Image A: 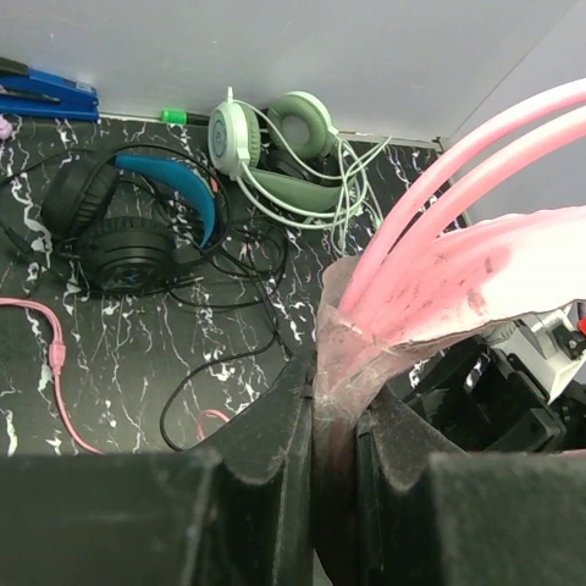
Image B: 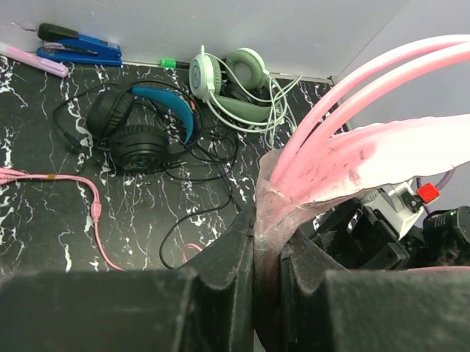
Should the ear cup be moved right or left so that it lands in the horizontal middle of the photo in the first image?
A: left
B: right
B: right
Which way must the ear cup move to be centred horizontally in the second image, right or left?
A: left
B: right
B: right
